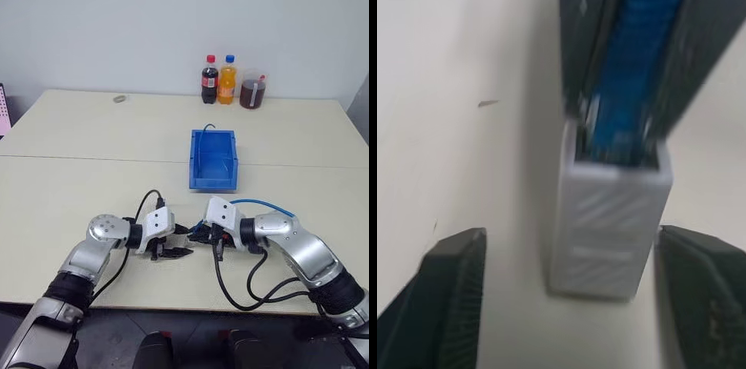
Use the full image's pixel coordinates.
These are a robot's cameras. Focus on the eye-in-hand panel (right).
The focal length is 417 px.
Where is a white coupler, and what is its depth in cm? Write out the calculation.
Location: (608, 225)
Endpoints: (556, 207), (659, 223)
Apparent size = √((659 - 556)² + (223 - 207)²) = 104 px
True size ≈ 2.0 cm
Depth = focal length · true size / apparent size = 417 · 2.0 / 104 = 8.0 cm
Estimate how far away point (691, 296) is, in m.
0.085
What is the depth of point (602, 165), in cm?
7.7
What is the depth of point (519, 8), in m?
0.171
